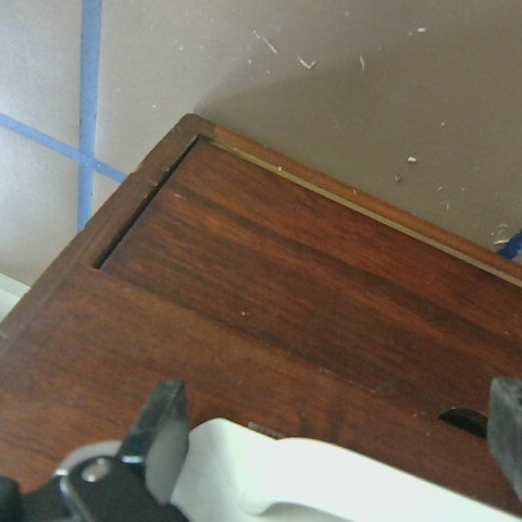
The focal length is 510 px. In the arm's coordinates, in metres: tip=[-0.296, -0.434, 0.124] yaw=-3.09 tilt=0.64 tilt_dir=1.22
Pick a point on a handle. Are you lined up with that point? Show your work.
Handle: at (272, 480)
Where the gripper would land if it went straight down: (337, 383)
Error right in the picture ~ -0.010 m
Error up in the picture ~ -0.002 m
Picture right, in the arm's axes = (cos(yaw), sin(yaw)) = (cos(-3.09), sin(-3.09)) = (-0.999, -0.052)
Picture up, in the arm's axes = (-sin(yaw), cos(yaw)) = (0.052, -0.999)
Move = error right * picture right + error up * picture up = -0.010 * (-0.999, -0.052) + (-0.002) * (0.052, -0.999) = (0.010, 0.003) m
New position = tip + move = (-0.296, -0.434) + (0.010, 0.003) = (-0.286, -0.431) m
Length of the move = sqrt(0.010**2 + 0.003**2) = 0.010 m
Lined up (within 0.02 m)? 0.010 < 0.02, so yes
